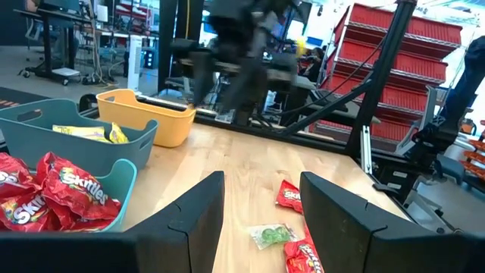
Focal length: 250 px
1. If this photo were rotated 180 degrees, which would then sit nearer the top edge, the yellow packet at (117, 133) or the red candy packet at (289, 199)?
The red candy packet
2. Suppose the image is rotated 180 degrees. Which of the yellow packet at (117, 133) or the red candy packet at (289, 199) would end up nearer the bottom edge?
The yellow packet
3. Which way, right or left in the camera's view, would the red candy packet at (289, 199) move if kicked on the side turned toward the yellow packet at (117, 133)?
Right
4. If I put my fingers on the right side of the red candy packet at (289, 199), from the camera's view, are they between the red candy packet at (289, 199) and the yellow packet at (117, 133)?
No
